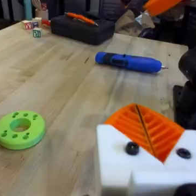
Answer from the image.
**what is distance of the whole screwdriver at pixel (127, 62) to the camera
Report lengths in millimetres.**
I'd say 606 mm.

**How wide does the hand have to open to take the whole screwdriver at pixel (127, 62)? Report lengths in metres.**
Looks like 0.045 m.

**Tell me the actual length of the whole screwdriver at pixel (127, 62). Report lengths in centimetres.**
It comes to about 20.4 cm.

